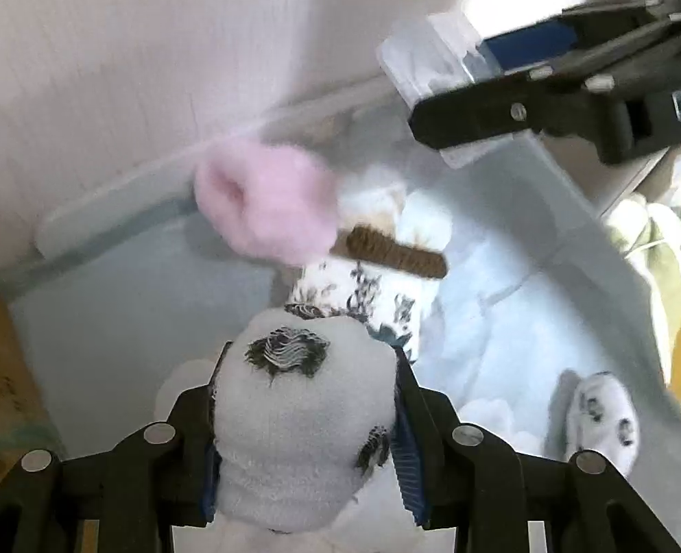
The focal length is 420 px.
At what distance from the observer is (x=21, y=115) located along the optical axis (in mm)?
128

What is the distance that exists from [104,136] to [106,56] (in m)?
0.045

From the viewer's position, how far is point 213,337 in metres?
0.213

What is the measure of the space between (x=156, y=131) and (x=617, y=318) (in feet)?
1.040

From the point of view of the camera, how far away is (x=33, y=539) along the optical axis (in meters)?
0.044

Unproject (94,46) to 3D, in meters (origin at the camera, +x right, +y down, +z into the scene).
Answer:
(-0.097, -0.093, 0.129)

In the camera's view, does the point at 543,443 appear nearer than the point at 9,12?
No

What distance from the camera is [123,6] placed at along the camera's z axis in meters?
0.124

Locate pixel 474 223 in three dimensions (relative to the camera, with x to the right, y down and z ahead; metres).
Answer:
(0.091, -0.036, 0.275)

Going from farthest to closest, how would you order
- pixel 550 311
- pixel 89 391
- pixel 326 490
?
pixel 550 311
pixel 89 391
pixel 326 490

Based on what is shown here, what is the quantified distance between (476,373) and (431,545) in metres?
0.101

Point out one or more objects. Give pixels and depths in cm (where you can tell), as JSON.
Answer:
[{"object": "pale blue cloth", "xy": [123, 338], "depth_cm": 20.3}, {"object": "brown hair tie", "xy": [393, 255]}, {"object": "printed tissue pack", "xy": [363, 297], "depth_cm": 22.2}]

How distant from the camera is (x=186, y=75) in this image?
0.575ft

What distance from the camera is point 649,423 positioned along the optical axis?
235 mm

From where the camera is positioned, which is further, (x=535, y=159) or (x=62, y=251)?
(x=535, y=159)

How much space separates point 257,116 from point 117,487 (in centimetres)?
21.8

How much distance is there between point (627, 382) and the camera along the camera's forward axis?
0.247 meters

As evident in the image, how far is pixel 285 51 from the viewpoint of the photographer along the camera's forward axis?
0.660 feet
